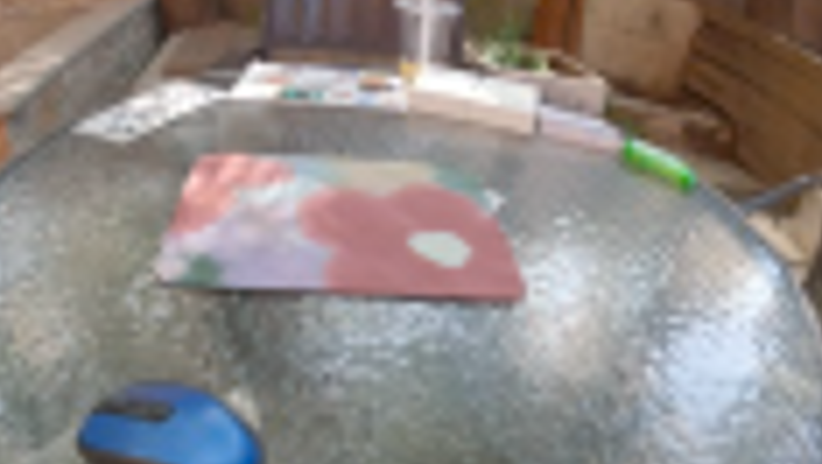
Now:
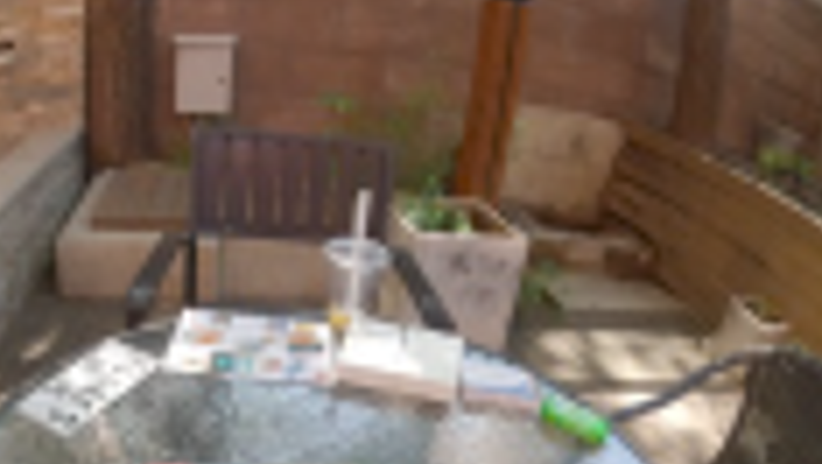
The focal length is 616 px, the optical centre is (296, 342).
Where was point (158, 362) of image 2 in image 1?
[224, 93]
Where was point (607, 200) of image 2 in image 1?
[687, 78]
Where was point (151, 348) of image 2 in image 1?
[217, 85]
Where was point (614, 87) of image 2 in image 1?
out of view
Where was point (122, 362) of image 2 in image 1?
[186, 92]
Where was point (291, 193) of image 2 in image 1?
[363, 6]
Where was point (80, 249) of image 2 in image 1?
hidden
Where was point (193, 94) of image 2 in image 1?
out of view
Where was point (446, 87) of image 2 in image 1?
out of view
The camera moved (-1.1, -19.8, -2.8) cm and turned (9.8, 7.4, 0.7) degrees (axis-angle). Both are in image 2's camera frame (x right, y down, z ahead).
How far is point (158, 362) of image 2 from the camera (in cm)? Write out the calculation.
In image 1: (224, 93)
Lens distortion: too large to triangulate
Depth ≈ 74.5 cm
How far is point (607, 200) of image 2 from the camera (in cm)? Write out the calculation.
In image 1: (687, 78)
Lens distortion: too large to triangulate
Depth ≈ 366.3 cm
